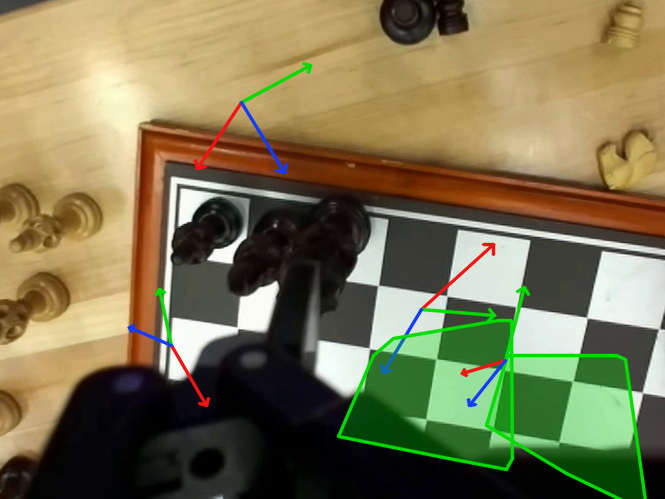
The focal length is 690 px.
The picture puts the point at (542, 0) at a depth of 35.7 centimetres.
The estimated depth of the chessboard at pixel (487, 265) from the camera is 38.3 centimetres.
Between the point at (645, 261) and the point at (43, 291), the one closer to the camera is the point at (645, 261).
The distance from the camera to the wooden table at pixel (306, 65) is 38.5 centimetres.
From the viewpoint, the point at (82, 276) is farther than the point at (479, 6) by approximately 7.8 centimetres.
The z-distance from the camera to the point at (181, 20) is 38.8 centimetres.
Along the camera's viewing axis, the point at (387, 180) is 38.0 centimetres out.
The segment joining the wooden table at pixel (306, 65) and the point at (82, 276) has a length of 19.3 centimetres.
